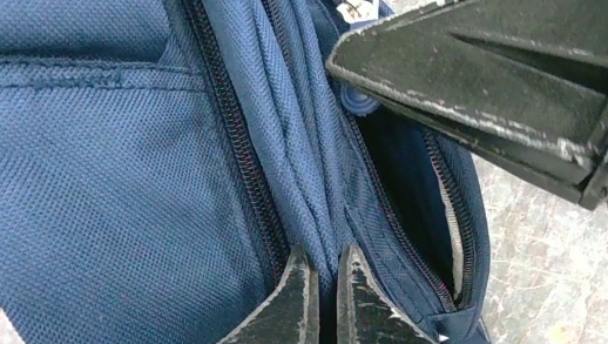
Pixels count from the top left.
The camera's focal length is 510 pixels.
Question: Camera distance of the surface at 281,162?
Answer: 12.0 cm.

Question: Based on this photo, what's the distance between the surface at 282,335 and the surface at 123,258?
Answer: 4.7 cm.

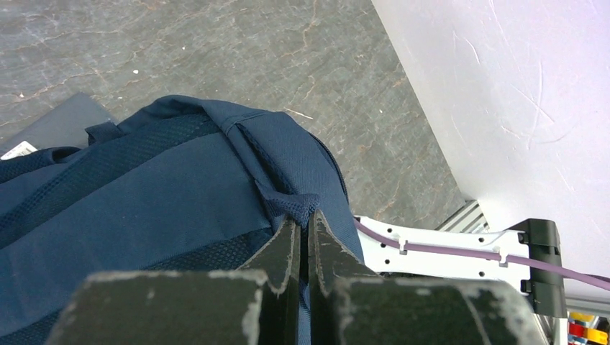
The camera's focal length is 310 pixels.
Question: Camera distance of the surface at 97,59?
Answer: 50.5 cm.

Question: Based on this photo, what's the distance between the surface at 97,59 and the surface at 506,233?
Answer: 63.3 cm.

